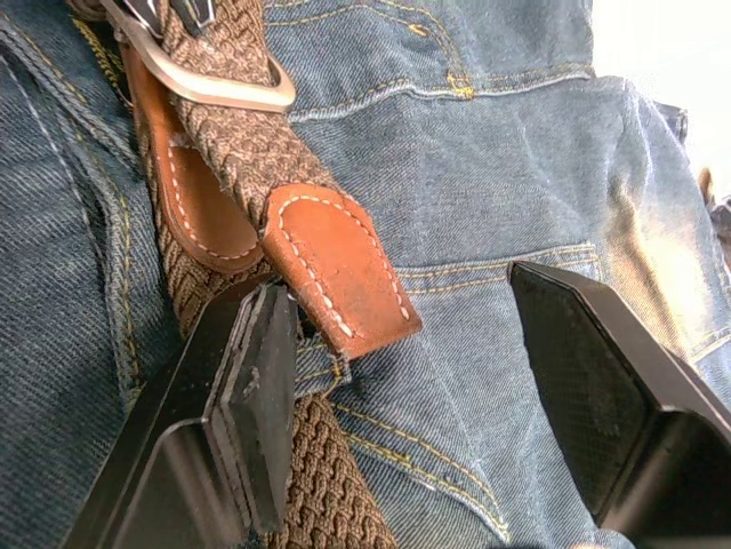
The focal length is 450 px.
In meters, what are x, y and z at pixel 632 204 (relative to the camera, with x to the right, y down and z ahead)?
(0.172, -0.043, 0.287)

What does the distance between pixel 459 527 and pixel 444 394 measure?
0.120 ft

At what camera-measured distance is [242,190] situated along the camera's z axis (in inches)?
3.60

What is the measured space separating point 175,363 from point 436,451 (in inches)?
3.26

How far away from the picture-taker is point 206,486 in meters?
0.061

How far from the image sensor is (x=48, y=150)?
3.92 inches

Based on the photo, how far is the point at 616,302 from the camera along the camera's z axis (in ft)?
0.245

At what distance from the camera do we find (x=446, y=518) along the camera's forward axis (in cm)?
12.1

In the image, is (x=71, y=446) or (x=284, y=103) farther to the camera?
(x=284, y=103)

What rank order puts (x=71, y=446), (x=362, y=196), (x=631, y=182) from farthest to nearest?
1. (x=631, y=182)
2. (x=362, y=196)
3. (x=71, y=446)

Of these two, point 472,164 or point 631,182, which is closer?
point 472,164

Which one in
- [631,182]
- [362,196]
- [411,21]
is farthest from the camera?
[631,182]

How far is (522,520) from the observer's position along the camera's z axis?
166 mm

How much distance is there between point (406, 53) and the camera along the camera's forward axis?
18.2 cm

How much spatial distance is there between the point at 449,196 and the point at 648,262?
0.172 metres

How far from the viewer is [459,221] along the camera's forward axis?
18.7cm

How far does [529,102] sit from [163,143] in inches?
8.15

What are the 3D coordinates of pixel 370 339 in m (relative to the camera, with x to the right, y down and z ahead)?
(0.001, 0.014, 0.092)

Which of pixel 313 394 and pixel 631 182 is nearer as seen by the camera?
pixel 313 394

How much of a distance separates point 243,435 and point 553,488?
0.544 feet

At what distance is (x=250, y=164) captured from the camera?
97mm

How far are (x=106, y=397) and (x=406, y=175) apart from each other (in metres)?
0.119

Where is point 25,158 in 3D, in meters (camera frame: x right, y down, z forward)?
(-0.075, -0.025, 0.097)
